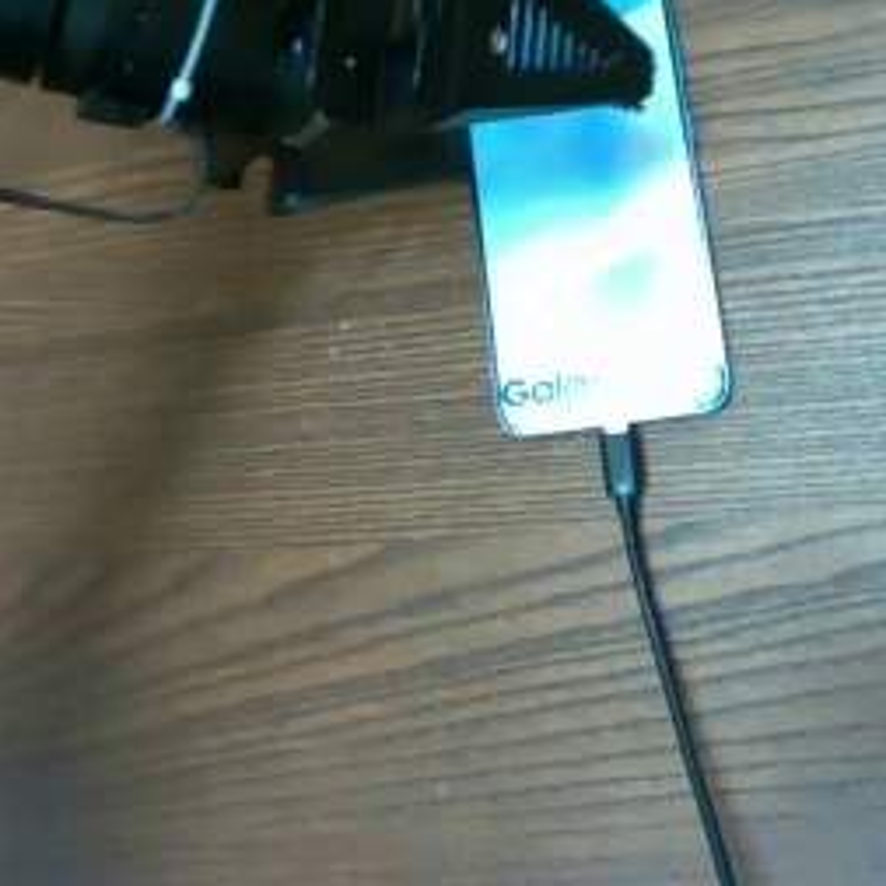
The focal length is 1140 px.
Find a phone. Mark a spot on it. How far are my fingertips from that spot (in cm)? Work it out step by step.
Where the fingertips would meet: pixel (484, 699), depth: about 9.5 cm
Phone: pixel (611, 358), depth: about 37.6 cm
Ahead = object depth - fingertip depth = 37.6 - 9.5 = 28.1 cm
Right of the fingertips: about 4.1 cm
Down from the fingertips: about -1.0 cm
Straight-line distance = sqrt(ahead^2 + right^2 + down^2) = sqrt(28.1^2 + 4.1^2 + (-1.0)^2) = 28.4 cm
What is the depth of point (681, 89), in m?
0.383
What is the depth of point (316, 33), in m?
0.277
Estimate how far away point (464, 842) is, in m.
0.373
